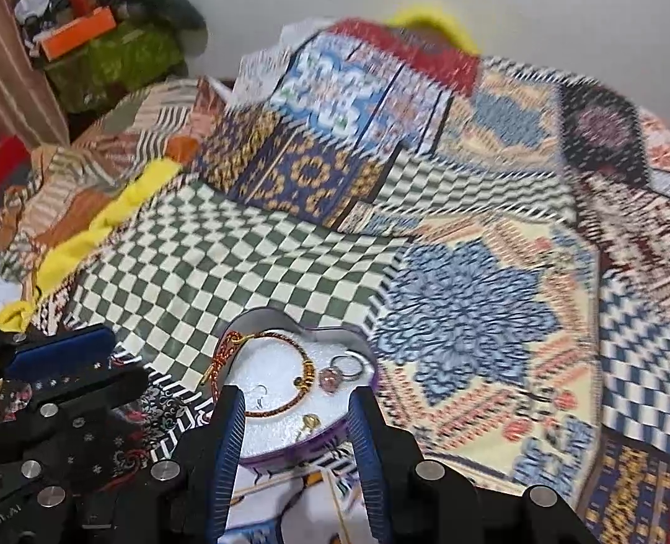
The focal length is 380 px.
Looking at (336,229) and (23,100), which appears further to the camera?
(23,100)

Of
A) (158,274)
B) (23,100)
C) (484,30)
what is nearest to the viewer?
(158,274)

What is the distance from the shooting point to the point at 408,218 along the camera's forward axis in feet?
1.167

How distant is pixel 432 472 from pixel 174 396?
0.714 ft

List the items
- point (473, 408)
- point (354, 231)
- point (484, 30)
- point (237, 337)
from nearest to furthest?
point (473, 408) < point (237, 337) < point (354, 231) < point (484, 30)

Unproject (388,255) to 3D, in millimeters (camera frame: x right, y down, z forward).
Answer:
(42, -13, 299)

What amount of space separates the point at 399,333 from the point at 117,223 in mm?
360

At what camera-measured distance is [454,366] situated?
23.0cm

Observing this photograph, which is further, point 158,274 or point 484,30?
point 484,30

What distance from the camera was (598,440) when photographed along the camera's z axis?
17.8 centimetres

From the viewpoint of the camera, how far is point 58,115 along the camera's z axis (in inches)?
50.44

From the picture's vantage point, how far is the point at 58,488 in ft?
0.180

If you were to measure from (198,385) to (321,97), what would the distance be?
0.364 m

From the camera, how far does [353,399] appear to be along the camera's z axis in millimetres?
113

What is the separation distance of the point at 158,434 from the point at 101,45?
142.7cm

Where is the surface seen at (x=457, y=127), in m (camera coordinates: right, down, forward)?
(0.165, -0.194, 0.469)

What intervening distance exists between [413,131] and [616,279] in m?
0.291

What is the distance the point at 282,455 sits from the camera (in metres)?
0.185

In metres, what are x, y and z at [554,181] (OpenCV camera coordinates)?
(0.243, -0.103, 0.364)

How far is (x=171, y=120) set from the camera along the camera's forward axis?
829mm

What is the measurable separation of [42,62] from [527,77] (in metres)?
1.650

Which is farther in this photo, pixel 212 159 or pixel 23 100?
pixel 23 100

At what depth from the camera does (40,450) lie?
84 millimetres
